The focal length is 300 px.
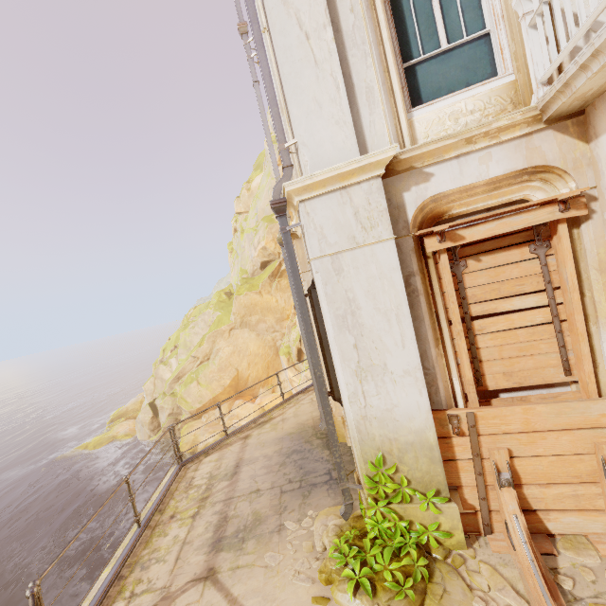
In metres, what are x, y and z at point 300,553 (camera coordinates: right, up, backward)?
(-0.03, -3.39, -4.10)

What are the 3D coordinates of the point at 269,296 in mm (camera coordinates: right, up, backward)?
(-3061, 560, -27594)

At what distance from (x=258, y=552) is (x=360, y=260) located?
428 cm

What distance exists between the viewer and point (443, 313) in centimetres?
377

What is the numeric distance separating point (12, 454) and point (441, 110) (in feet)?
187

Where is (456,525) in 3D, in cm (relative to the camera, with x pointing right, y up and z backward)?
(182, -264, -359)

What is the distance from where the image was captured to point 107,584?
4.18 meters

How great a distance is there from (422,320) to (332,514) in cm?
324

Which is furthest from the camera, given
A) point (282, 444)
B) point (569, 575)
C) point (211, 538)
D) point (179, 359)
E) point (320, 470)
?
point (179, 359)

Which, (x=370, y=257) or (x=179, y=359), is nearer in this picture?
(x=370, y=257)

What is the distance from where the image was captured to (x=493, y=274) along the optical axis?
3609 millimetres

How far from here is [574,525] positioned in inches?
136

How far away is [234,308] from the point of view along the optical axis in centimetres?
2806

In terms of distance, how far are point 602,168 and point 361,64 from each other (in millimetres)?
2760

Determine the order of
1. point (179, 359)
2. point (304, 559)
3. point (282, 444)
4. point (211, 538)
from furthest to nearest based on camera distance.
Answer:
point (179, 359)
point (282, 444)
point (211, 538)
point (304, 559)

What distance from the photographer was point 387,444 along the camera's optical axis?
12.3 ft

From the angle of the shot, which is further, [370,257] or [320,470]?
[320,470]

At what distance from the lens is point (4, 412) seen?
70.7 m

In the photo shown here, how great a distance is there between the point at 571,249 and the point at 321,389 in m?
3.24

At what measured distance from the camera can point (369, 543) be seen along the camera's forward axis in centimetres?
372

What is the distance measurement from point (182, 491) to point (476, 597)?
5.32m

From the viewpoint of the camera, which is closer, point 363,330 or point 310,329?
point 363,330

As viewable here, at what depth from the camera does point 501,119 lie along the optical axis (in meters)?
3.13
